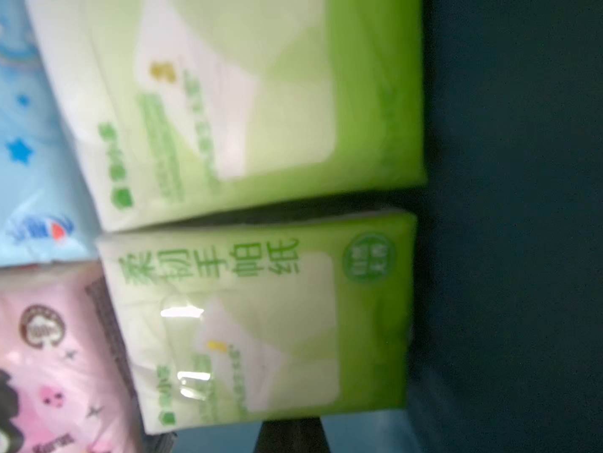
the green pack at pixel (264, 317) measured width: 7 cm
